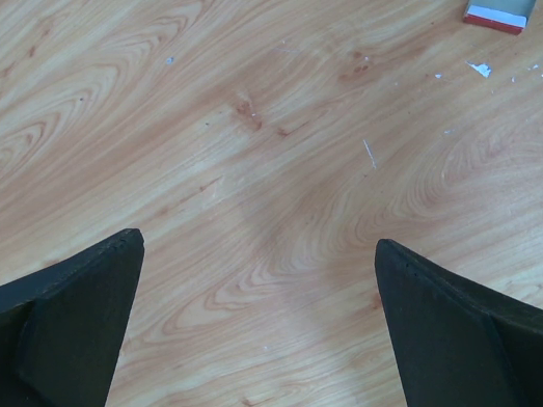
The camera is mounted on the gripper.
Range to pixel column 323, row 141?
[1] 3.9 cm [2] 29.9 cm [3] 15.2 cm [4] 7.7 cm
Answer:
2
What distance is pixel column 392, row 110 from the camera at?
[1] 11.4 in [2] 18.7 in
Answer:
1
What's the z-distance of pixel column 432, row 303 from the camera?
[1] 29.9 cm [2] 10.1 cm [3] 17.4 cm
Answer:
2
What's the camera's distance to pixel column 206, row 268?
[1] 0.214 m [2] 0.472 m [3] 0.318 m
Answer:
3
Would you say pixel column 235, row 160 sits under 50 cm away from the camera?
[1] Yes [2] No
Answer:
1
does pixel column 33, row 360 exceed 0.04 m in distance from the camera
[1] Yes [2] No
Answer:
1
